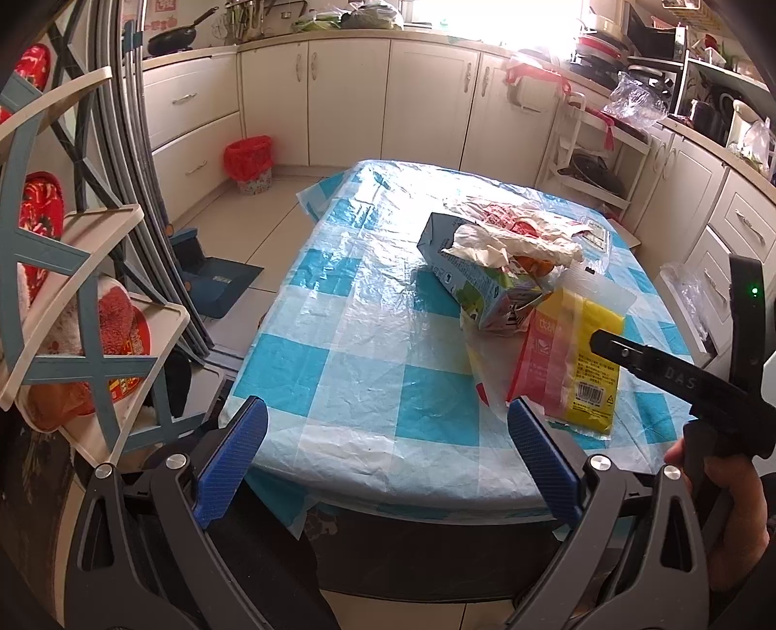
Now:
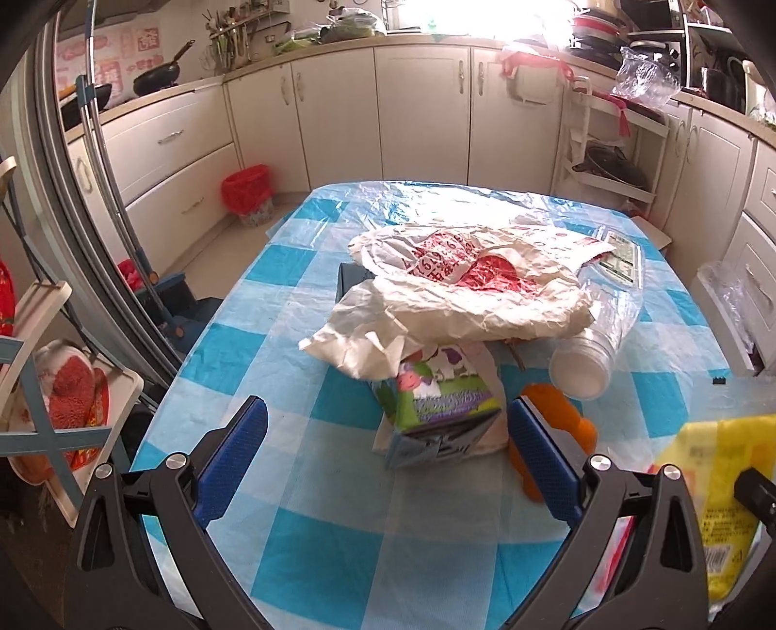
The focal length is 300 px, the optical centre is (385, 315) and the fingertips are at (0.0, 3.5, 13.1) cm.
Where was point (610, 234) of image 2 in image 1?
[589, 221]
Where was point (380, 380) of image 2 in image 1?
[498, 266]
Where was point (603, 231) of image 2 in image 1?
[584, 219]
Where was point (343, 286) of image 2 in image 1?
[433, 228]
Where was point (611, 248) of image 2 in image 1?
[589, 229]
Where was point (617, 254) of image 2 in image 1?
[593, 233]
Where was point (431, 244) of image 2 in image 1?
[491, 210]
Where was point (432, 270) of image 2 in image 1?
[495, 224]
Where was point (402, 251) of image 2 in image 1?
[477, 211]
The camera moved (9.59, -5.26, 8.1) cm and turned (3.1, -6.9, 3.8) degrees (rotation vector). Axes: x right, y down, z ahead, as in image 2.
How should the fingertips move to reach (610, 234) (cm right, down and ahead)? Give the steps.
In image 1: (589, 221)
Lens distortion: too large to triangulate
Depth by eye ≈ 19.1 cm
Right of the camera ≈ 18.7 cm
Down from the camera ≈ -6.8 cm
Offset = (right, down, depth) − fingertips = (18.7, -6.8, 19.1) − (0.0, 3.5, 13.1) = (18.7, -10.3, 6.0) cm
Between the fingers? no
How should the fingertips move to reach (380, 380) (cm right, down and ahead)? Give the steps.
In image 1: (498, 266)
Lens distortion: small
With the camera's turn undone = (498, 266) rotated by (-3.1, 6.9, -3.8) degrees = (537, 271)
Disparity in x = 537 − 380 = 157 px
Pixels from centre = 537 − 385 = 152 px
Depth = (focal length × move right − pixels from centre × move ahead) ÷ disparity = (300 × 9.59 − 152 × 8.1) ÷ 157 = (2877 − 1231.2) ÷ 157 = 1645.8 ÷ 157 = 10.5 cm
Right of the camera = (x − centre x) × depth ÷ focal length = (380 − 385) × 10.5 ÷ 300 = -0.2 cm
Down from the camera = (y − centre y) × depth ÷ focal length = (380 − 315) × 10.5 ÷ 300 = 2.3 cm
Offset = (right, down, depth) − fingertips = (-0.2, 2.3, 10.5) − (0.0, 3.5, 13.1) = (-0.2, -1.2, -2.6) cm
Between the fingers? maybe
